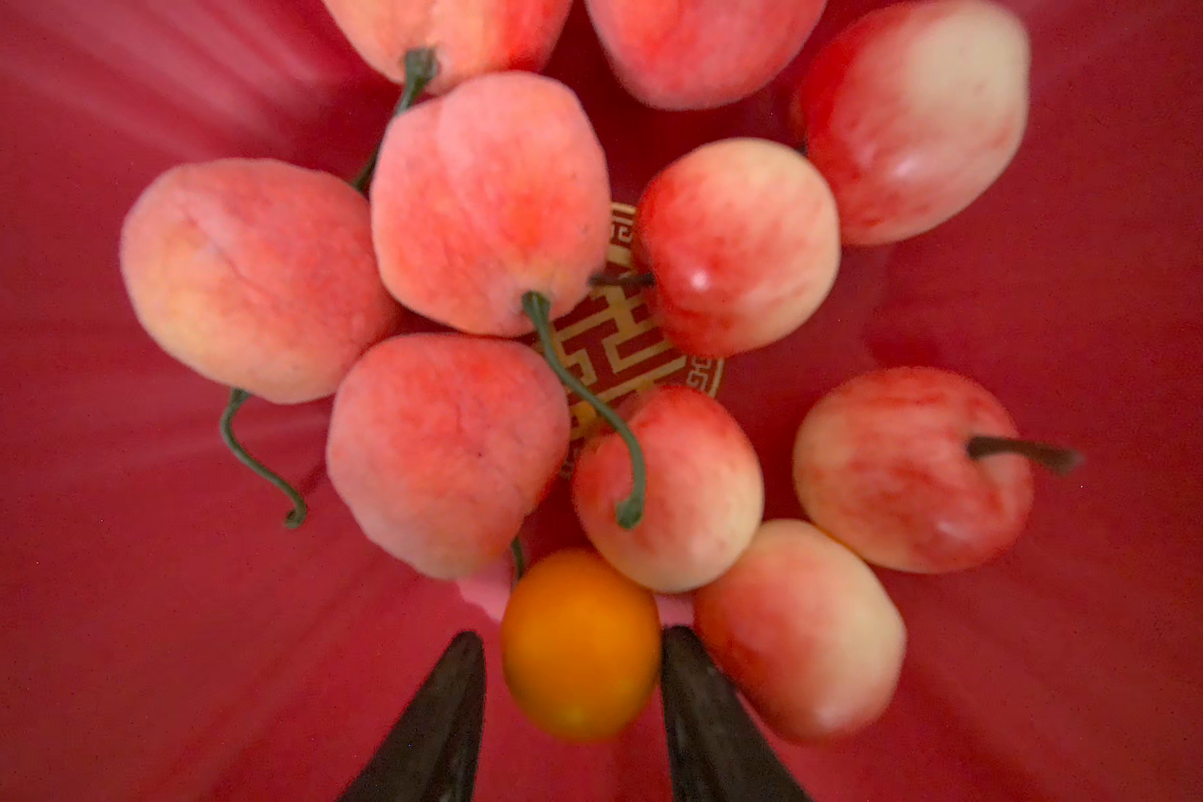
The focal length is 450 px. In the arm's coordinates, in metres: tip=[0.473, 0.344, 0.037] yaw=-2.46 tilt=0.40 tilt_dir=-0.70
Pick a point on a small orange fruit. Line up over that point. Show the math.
Small orange fruit: pixel (581, 619)
Going straight down, the gripper lands at: (574, 655)
Gap right in the picture ≈ 0.002 m
Gap up in the picture ≈ 0.017 m
Picture right, in the arm's axes = (cos(yaw), sin(yaw)) = (cos(-2.46), sin(-2.46)) = (-0.777, -0.630)
Picture up, in the arm's axes = (-sin(yaw), cos(yaw)) = (0.630, -0.777)
Move = gap right × picture right + gap up × picture up = 0.002 × (-0.777, -0.630) + 0.017 × (0.630, -0.777) = (0.009, -0.014) m
Goal = tip + move = (0.473, 0.344) + (0.009, -0.014) = (0.482, 0.330) m
Length of the move = √(0.009² + (-0.014)²) = 0.017 m
Lined up before the move (within 0.02 m)? 0.017 < 0.02, so yes
